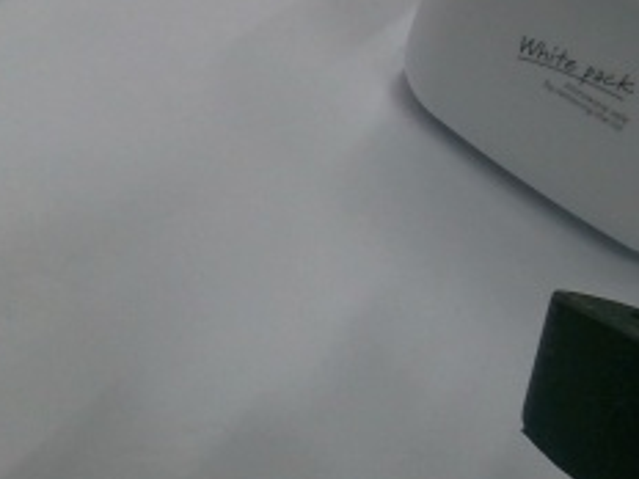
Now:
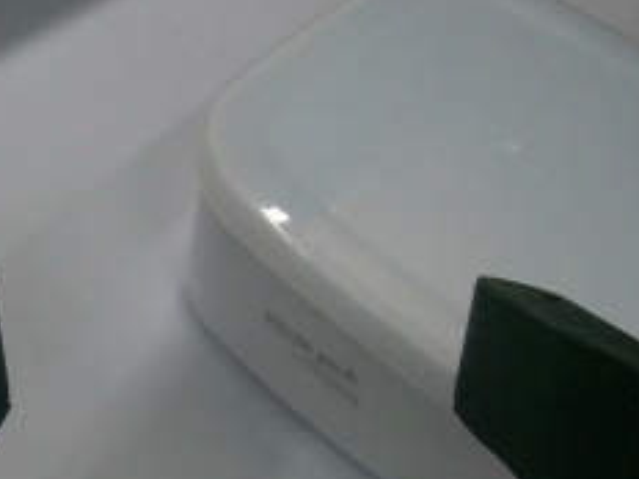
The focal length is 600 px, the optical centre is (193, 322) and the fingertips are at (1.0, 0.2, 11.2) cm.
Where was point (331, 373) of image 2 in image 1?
[597, 91]
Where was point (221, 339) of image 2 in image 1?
[439, 117]
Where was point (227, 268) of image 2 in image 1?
[468, 9]
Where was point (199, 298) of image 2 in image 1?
[419, 78]
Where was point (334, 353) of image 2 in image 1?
[609, 58]
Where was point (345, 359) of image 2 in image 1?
[623, 59]
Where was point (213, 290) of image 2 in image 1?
[442, 52]
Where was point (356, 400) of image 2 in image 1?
[625, 121]
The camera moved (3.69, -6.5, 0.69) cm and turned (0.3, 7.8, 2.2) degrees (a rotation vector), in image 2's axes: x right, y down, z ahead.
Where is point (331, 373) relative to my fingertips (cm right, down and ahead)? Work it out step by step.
Match in image 1: (597, 91)
Lens distortion: small
With the camera's turn undone = (597, 91) rotated by (-0.3, -7.8, -2.2) degrees = (479, 99)
Disparity in y = 99 − 373 = -274 px
Pixels from centre = 99 − 322 = -223 px
Depth = (focal length × move down − pixels from centre × move ahead) / disparity = (600 × (-6.5) − (-223) × 0.69) / (-274) = (-3900 − (-153.87)) / (-274) = -3746.13 / (-274) = 13.7 cm
Right of the camera = (x − centre x) × depth / focal length = (331 − 193) × 13.7 / 600 = 3.2 cm
Down from the camera = (y − centre y) × depth / focal length = (373 − 322) × 13.7 / 600 = 1.2 cm
Offset = (right, down, depth) − fingertips = (3.2, 1.2, 13.7) − (1.0, 0.2, 11.2) = (2.2, 1.0, 2.5) cm
Is that point where the fingertips would close? no
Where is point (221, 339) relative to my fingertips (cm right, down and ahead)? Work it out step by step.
Match in image 1: (439, 117)
Lens distortion: small
With the camera's turn undone = (439, 117) rotated by (-0.3, -7.8, -2.2) degrees = (340, 122)
Disparity in y = 122 − 339 = -217 px
Pixels from centre = 122 − 322 = -200 px
Depth = (focal length × move down − pixels from centre × move ahead) / disparity = (600 × (-6.5) − (-200) × 0.69) / (-217) = (-3900 − (-138)) / (-217) = -3762 / (-217) = 17.3 cm
Right of the camera = (x − centre x) × depth / focal length = (221 − 193) × 17.3 / 600 = 0.8 cm
Down from the camera = (y − centre y) × depth / focal length = (339 − 322) × 17.3 / 600 = 0.5 cm
Offset = (right, down, depth) − fingertips = (0.8, 0.5, 17.3) − (1.0, 0.2, 11.2) = (-0.2, 0.3, 6.1) cm
Is that point where the fingertips would close? no
